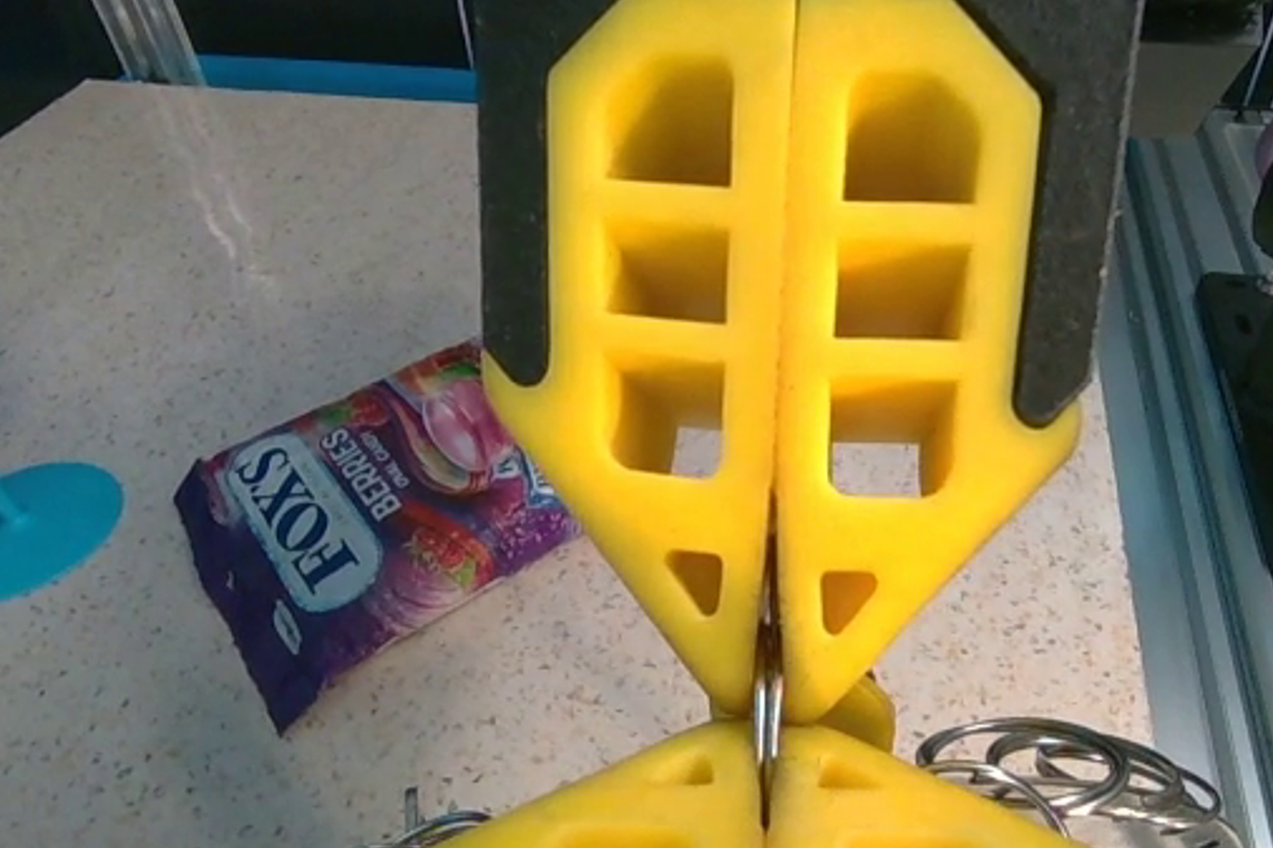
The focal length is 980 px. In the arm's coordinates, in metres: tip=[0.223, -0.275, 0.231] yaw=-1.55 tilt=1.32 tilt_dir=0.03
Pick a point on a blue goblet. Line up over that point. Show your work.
Blue goblet: at (26, 524)
Where the gripper would land: (767, 781)
Gap right in the image ≈ -0.310 m
Gap up in the image ≈ 0.217 m
Image right, in the arm's axes = (cos(yaw), sin(yaw)) = (cos(-1.55), sin(-1.55)) = (0.021, -1.000)
Image up, in the arm's axes = (-sin(yaw), cos(yaw)) = (1.000, 0.021)
Move = gap right × image right + gap up × image up = -0.310 × (0.021, -1.000) + 0.217 × (1.000, 0.021) = (0.210, 0.315) m
Target = tip + move = (0.223, -0.275) + (0.210, 0.315) = (0.433, 0.040) m
Distance to move = √(0.210² + 0.315²) = 0.379 m
Lined up to begin with (within 0.02 m)? 0.379 ≥ 0.02, so no
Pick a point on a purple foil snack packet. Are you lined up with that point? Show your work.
Purple foil snack packet: at (366, 517)
Where the gripper would land: (767, 781)
Gap right in the image ≈ -0.155 m
Gap up in the image ≈ 0.201 m
Image right, in the arm's axes = (cos(yaw), sin(yaw)) = (cos(-1.55), sin(-1.55)) = (0.021, -1.000)
Image up, in the arm's axes = (-sin(yaw), cos(yaw)) = (1.000, 0.021)
Move = gap right × image right + gap up × image up = -0.155 × (0.021, -1.000) + 0.201 × (1.000, 0.021) = (0.198, 0.159) m
Target = tip + move = (0.223, -0.275) + (0.198, 0.159) = (0.421, -0.116) m
Distance to move = √(0.198² + 0.159²) = 0.254 m
Lined up (within 0.02 m)? 0.254 ≥ 0.02, so no
